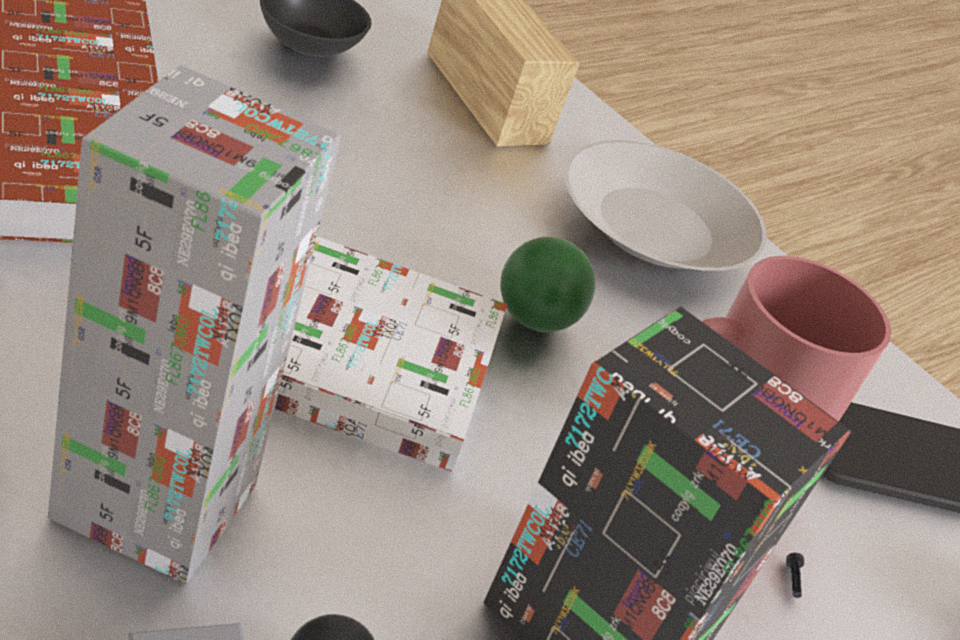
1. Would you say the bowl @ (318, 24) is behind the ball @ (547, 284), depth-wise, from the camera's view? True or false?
True
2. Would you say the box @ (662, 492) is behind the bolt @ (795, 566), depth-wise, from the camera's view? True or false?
False
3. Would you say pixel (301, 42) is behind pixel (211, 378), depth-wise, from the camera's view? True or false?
True
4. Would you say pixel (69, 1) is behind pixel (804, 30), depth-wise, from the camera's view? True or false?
False
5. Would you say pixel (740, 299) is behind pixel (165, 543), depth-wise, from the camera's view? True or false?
True
